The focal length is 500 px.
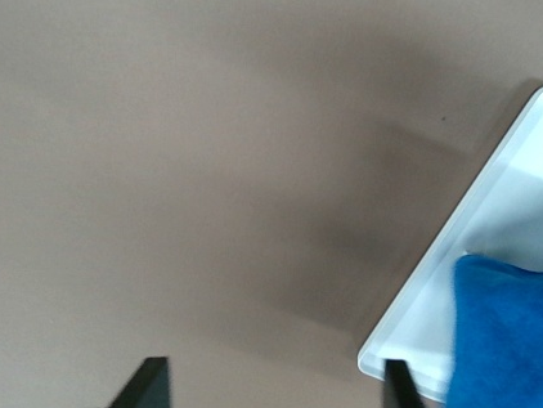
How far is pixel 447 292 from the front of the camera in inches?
13.64

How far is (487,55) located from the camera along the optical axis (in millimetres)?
285

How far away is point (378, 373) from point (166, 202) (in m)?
0.21

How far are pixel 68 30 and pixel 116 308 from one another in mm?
196

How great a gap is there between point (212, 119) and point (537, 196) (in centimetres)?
21.3

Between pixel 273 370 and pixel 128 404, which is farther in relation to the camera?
pixel 273 370

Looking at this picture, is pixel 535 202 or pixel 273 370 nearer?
pixel 535 202

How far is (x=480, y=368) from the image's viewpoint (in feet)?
0.88

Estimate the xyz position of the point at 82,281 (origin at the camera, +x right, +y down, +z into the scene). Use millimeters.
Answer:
(-136, 56, 371)

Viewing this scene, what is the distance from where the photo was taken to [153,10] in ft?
0.96

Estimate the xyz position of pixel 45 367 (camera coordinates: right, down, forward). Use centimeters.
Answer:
(-18.0, 13.1, 40.8)

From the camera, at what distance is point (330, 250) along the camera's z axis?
346 mm

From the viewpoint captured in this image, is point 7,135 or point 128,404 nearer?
point 128,404

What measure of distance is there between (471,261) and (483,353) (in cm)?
6.9

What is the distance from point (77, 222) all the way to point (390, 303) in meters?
0.23

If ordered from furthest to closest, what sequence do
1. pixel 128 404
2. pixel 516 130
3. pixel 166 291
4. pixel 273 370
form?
pixel 273 370
pixel 166 291
pixel 516 130
pixel 128 404

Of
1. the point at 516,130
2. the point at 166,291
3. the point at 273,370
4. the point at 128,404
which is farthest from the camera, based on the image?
the point at 273,370

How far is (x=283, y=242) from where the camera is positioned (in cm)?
34.6

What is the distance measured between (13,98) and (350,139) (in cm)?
21.1

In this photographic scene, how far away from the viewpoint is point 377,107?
0.30 meters

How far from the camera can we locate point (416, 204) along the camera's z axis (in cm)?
32.7

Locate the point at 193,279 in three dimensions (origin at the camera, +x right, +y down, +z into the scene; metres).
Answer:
(-0.056, 0.055, 0.364)

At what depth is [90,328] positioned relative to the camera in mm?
388
